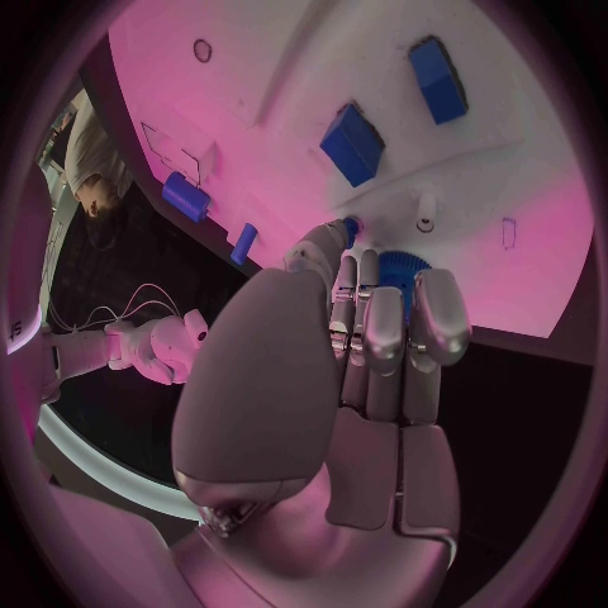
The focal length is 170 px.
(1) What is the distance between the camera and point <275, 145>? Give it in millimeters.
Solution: 82 mm
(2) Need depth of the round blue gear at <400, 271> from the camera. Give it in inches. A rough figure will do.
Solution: 5 in
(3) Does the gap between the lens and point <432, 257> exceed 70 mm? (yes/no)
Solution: Yes
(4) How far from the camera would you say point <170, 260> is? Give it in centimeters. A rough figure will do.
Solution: 71 cm
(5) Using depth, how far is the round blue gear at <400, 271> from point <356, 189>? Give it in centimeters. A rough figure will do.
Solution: 6 cm
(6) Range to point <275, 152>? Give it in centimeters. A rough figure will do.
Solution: 9 cm
